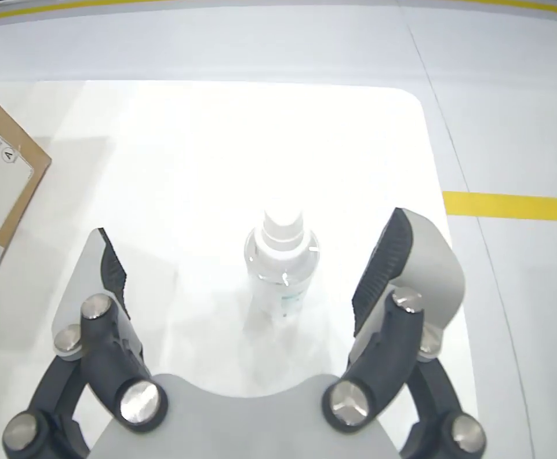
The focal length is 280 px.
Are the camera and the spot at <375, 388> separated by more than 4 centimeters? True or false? true
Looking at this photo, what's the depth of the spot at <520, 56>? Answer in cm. 134.4 centimeters
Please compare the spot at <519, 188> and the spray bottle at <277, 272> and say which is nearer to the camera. the spray bottle at <277, 272>
